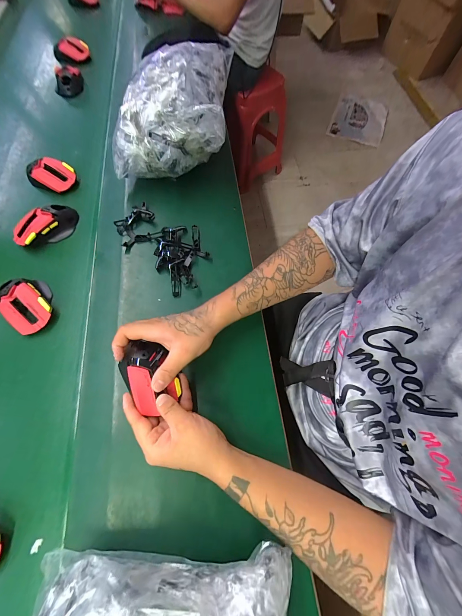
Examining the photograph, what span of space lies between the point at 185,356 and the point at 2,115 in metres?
0.777

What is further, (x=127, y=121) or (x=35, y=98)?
(x=35, y=98)

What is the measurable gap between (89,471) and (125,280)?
298 millimetres

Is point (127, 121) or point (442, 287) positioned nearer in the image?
point (442, 287)

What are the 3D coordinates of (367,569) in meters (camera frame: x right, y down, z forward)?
(0.143, 0.273, 0.268)

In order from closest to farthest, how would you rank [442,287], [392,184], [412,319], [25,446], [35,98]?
[442,287] < [412,319] < [392,184] < [25,446] < [35,98]

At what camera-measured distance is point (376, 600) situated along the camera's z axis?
0.257 m

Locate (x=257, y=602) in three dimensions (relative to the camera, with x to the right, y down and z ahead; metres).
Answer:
(0.025, 0.281, 0.245)

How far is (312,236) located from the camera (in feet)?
1.299

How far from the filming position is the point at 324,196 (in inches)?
60.67

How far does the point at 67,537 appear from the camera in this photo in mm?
318

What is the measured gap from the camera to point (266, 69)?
3.456ft

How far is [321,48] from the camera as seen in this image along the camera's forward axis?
1.558m

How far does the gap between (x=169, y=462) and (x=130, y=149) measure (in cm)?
51.9

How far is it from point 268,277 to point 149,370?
0.218m

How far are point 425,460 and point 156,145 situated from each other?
584 mm

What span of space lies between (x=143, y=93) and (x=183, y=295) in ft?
1.166

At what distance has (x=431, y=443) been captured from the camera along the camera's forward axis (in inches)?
9.23

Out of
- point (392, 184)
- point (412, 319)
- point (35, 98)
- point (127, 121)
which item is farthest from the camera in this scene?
point (35, 98)

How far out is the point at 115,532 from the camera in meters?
0.325

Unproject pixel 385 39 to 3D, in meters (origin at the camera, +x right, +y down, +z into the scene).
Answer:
(0.938, -1.630, 1.557)

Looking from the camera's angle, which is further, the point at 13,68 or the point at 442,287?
the point at 13,68

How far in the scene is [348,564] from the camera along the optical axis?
0.272 metres
